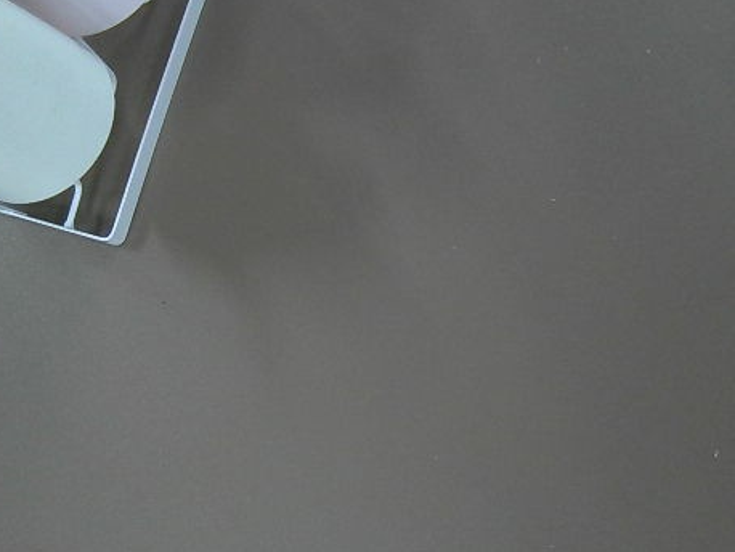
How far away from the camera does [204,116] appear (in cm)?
40.6

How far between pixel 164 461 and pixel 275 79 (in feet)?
0.68

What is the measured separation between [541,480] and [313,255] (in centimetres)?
16.0

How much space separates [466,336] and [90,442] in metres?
0.20

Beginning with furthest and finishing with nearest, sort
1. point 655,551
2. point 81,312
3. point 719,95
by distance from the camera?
point 81,312
point 719,95
point 655,551

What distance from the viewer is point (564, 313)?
36.9 centimetres

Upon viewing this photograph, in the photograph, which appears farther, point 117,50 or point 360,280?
point 117,50

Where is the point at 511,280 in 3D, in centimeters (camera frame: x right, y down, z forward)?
(7.2, 0.2, 37.5)

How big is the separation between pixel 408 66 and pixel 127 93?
0.502ft

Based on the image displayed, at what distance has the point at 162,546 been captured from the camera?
1.239ft

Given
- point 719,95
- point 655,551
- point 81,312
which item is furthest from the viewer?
point 81,312

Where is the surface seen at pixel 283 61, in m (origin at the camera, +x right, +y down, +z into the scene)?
(-0.045, -0.115, 0.405)

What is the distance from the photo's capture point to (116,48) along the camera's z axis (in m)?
0.41

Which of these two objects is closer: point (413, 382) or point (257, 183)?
point (413, 382)

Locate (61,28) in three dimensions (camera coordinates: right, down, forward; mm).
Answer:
(-129, -105, 322)

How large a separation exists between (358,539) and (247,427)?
79mm

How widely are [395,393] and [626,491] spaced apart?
0.12m

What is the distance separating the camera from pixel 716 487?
0.35m

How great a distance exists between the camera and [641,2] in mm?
386

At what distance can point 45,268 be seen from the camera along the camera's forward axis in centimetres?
40.5

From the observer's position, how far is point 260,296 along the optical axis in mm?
389

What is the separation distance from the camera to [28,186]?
313mm

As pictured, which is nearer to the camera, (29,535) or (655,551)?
(655,551)
